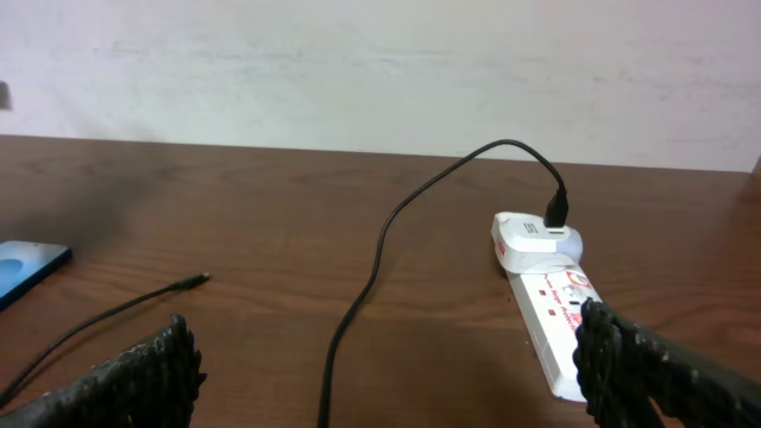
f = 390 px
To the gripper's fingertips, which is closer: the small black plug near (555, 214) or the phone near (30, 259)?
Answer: The small black plug.
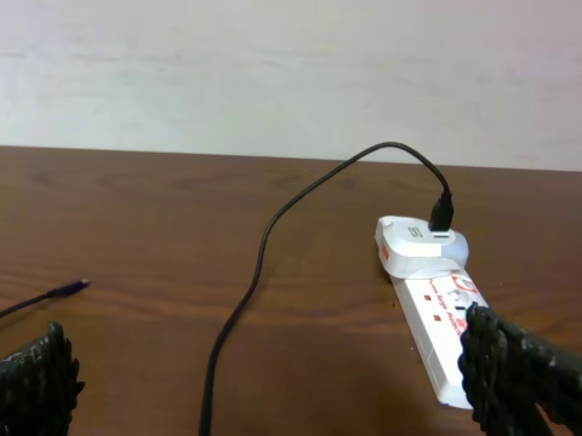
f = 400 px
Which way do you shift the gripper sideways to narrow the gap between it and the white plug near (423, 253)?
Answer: Right.
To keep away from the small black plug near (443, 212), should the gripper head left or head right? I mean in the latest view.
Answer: Left.
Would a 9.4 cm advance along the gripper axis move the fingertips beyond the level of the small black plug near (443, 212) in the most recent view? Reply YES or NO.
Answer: NO.
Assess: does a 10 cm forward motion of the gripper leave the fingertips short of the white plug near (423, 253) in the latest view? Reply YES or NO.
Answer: YES.
